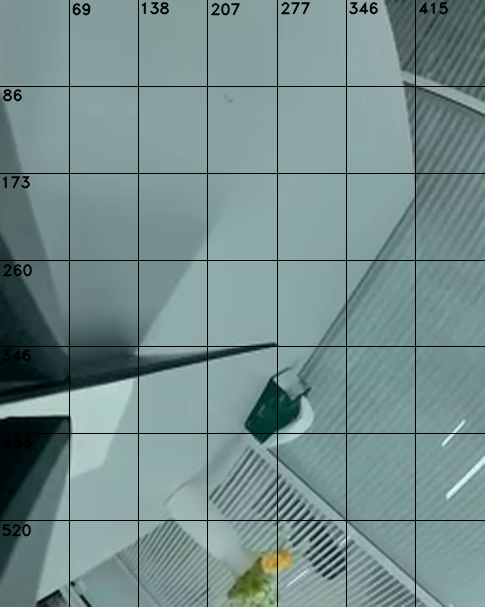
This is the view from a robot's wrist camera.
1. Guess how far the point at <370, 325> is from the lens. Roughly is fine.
I'd say 76 cm.
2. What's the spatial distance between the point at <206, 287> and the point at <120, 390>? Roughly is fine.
I'd say 13 cm.
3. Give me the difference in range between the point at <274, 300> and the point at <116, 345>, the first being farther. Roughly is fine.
Around 20 cm deeper.
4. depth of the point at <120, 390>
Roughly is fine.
Roughly 27 cm from the viewpoint.
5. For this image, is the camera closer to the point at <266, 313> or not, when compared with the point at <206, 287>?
No
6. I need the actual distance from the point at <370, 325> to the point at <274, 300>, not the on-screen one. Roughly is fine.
It's about 40 cm.
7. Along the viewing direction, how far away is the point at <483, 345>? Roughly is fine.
Maybe 62 cm.
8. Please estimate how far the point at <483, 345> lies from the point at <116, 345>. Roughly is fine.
Estimated: 74 cm.
